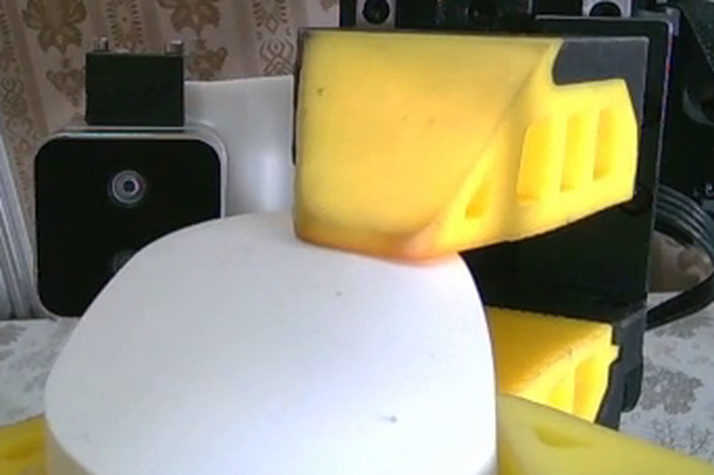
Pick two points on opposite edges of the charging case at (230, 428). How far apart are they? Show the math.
Physical size: about 3.8 cm
Endpoints: (46, 428), (494, 428)
Apparent size = 494 - 46 = 448 px
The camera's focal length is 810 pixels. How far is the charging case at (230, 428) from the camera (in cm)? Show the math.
Depth = focal length * physical size / apparent size = 810 * 3.8 / 448 = 6.9 cm
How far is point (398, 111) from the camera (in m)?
0.092
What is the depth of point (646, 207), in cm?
14.7
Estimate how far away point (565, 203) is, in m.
0.104
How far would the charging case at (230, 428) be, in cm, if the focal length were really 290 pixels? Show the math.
Depth = focal length * physical size / apparent size = 290 * 3.8 / 448 = 2.5 cm
